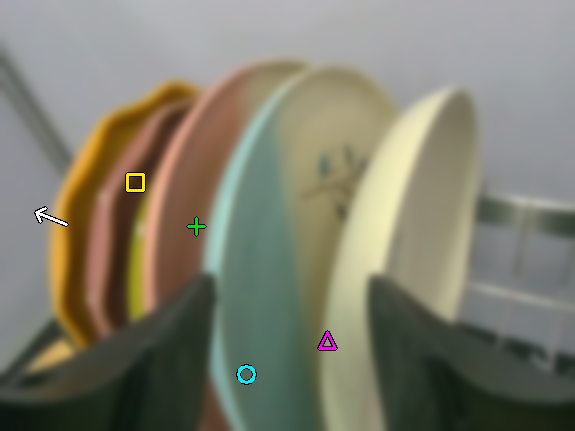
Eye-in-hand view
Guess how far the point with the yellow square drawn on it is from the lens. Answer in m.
0.235 m

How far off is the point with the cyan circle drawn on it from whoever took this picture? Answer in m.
0.192 m

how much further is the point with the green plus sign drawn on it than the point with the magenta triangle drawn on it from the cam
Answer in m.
0.030 m

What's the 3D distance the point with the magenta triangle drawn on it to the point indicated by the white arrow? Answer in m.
0.827 m

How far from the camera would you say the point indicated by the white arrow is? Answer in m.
0.872 m

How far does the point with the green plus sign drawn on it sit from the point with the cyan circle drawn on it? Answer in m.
0.063 m

